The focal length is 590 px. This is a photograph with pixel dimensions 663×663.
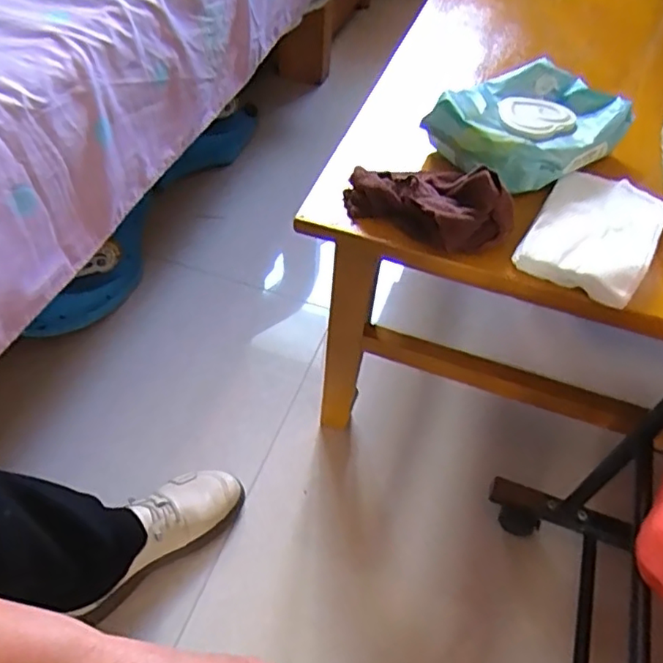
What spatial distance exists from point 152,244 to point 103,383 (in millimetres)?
294

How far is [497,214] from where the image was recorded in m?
0.526

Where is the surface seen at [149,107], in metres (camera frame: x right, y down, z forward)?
(-0.251, -0.309, 0.814)

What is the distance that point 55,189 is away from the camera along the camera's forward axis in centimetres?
69.5

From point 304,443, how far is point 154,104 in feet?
1.707

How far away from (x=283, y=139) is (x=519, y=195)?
898mm

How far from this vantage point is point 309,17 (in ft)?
4.369

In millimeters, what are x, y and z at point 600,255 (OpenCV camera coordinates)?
(231, -65, 506)

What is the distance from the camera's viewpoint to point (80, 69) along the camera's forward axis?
0.705m

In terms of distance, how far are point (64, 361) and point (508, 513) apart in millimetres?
674

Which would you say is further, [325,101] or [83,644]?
[325,101]

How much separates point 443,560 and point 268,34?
926 millimetres

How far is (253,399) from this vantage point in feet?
2.938

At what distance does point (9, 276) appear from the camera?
0.636 metres

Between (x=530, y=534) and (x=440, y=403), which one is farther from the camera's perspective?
(x=440, y=403)

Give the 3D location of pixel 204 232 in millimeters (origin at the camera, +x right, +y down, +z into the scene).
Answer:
(-243, -190, 1130)

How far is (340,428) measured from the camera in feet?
2.837

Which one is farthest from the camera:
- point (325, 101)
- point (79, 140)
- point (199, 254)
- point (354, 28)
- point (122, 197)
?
point (354, 28)

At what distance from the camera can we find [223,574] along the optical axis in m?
0.743

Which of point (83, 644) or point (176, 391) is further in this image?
point (176, 391)

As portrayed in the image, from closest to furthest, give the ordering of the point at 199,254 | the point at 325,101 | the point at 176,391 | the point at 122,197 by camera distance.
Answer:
the point at 122,197 < the point at 176,391 < the point at 199,254 < the point at 325,101

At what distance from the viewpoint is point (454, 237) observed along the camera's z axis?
1.677ft

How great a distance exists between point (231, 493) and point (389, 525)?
8.55 inches
